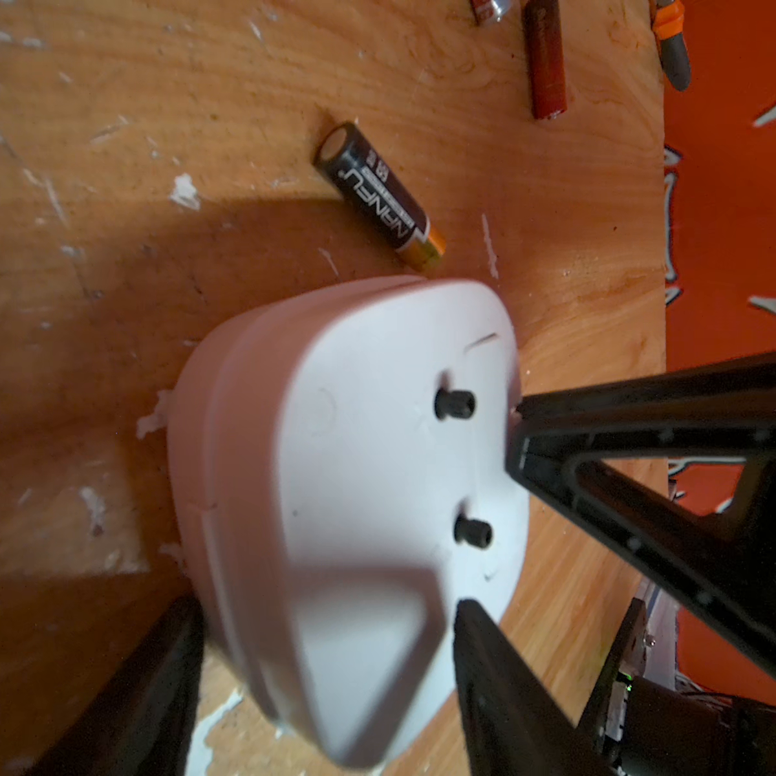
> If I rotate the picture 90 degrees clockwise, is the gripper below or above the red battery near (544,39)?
above
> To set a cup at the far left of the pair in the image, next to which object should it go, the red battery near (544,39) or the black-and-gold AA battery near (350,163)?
the black-and-gold AA battery
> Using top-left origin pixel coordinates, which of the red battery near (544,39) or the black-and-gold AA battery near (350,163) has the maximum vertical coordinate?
the black-and-gold AA battery
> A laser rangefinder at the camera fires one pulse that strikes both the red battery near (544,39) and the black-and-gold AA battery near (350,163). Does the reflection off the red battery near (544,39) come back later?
yes
